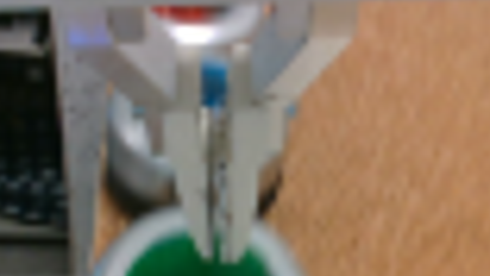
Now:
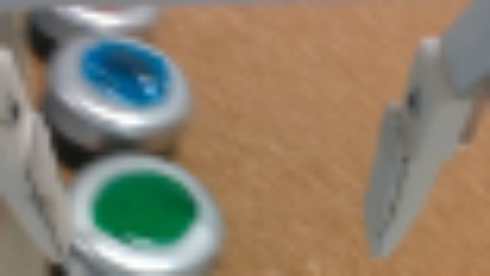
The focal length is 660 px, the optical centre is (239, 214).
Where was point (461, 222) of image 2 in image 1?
out of view
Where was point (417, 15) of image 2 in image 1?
out of view
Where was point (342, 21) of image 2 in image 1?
out of view
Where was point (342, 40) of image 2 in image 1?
out of view
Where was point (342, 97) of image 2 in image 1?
out of view
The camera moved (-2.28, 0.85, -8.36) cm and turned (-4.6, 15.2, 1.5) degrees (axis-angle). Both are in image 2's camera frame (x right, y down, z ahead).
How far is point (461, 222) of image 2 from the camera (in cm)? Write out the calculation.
Match in image 1: out of view, so can't triangulate
Depth ≈ 37.6 cm
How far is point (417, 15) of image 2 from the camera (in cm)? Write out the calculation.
Match in image 1: out of view, so can't triangulate
Depth ≈ 51.9 cm
